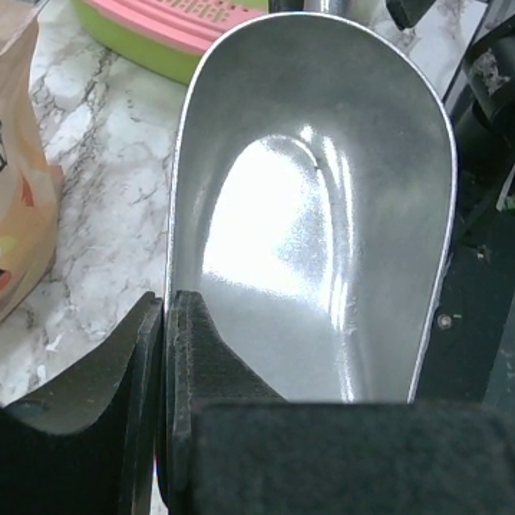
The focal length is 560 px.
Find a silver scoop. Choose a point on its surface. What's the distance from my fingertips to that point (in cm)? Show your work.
Where the fingertips would meet: at (168, 304), depth ~ 14.9 cm
Silver scoop: at (310, 220), depth ~ 18.2 cm
Forward = object depth - fingertip depth = 18.2 - 14.9 = 3.3 cm
Right of the fingertips ~ 4.4 cm
Down from the fingertips ~ -2.3 cm
Straight-line distance = sqrt(forward**2 + right**2 + down**2) = sqrt(3.3**2 + 4.4**2 + (-2.3)**2) = 6.0 cm
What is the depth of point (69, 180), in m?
0.50
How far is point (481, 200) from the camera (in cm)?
51.7
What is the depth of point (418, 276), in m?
0.16
